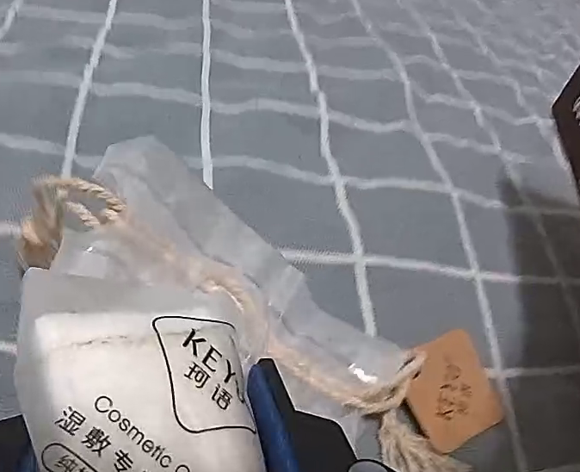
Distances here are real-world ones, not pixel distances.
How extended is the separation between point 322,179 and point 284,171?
15mm

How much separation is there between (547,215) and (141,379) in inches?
8.18

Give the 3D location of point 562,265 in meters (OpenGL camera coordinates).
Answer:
(0.121, -0.011, -0.210)

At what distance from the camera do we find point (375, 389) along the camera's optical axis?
0.147 meters

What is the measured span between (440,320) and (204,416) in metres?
0.106

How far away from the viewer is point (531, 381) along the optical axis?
0.555 ft

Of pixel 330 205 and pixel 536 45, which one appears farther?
pixel 536 45

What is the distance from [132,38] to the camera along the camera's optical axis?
22.6cm

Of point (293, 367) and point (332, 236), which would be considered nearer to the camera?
point (293, 367)

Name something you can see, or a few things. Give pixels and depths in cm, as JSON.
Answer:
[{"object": "brown tag", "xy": [454, 391], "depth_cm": 15.5}, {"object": "white cosmetic cotton bag", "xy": [145, 421], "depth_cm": 8.4}]

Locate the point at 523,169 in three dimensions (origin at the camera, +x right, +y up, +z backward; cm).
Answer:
(11.9, 3.3, -24.7)

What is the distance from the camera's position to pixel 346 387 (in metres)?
0.141

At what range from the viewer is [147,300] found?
98 mm

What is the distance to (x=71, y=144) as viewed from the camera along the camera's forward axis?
16.9 cm

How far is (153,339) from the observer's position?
3.60 inches

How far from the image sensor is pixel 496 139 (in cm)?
25.6

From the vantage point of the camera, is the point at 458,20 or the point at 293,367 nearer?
the point at 293,367

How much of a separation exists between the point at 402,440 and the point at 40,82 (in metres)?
0.182
